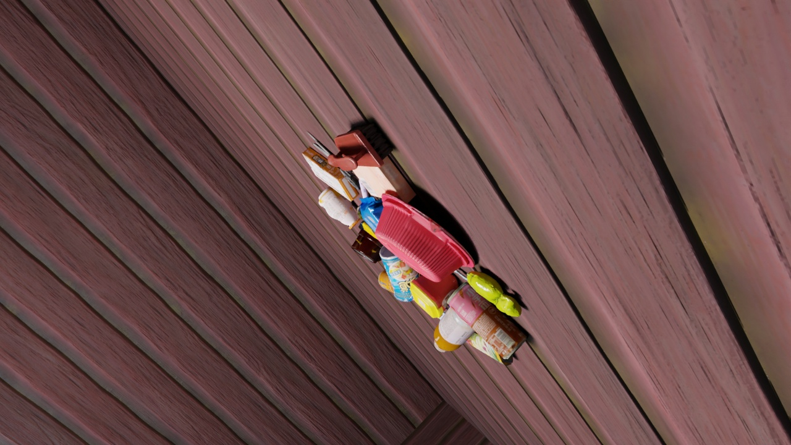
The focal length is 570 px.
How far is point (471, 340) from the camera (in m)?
1.206
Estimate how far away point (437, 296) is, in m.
1.081
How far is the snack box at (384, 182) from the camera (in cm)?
95.4
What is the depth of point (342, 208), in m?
1.319
